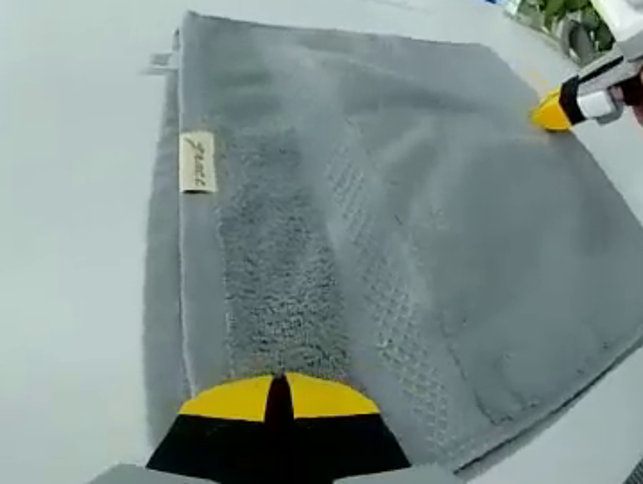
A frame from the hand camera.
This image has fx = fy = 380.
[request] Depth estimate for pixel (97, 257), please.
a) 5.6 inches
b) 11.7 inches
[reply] a)
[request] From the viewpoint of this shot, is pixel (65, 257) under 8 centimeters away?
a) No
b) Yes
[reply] a)
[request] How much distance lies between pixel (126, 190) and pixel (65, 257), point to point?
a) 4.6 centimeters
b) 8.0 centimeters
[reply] a)
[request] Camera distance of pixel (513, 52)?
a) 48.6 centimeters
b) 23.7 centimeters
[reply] a)
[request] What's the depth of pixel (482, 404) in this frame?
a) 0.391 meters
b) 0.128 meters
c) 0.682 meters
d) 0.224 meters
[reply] b)
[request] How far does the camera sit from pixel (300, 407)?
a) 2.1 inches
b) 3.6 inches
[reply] b)
